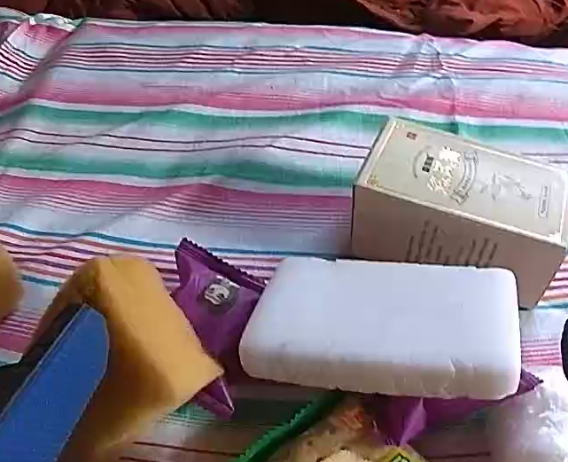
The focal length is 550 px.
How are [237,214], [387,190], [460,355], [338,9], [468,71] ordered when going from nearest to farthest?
1. [460,355]
2. [387,190]
3. [237,214]
4. [468,71]
5. [338,9]

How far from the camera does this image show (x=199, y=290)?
220 mm

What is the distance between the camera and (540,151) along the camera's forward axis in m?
0.31

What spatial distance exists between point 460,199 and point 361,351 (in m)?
0.09

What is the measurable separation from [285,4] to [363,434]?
1.285ft

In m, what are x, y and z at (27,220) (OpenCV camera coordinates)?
(-0.142, -0.002, 0.278)

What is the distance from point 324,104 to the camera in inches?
13.35

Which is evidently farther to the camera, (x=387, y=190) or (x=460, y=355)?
(x=387, y=190)

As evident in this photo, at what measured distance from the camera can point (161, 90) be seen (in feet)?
1.16

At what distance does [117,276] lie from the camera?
0.19 m

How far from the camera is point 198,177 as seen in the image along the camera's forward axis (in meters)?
0.30

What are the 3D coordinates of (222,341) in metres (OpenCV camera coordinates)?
(-0.024, 0.044, 0.211)

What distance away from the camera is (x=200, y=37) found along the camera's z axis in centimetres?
39.2

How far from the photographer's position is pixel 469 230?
22.0cm

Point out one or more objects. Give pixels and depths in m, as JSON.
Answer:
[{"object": "white rectangular sponge", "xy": [385, 325], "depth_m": 0.188}]

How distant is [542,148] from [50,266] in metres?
0.29

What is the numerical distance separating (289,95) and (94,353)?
265 millimetres

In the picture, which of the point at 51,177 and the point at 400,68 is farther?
the point at 400,68
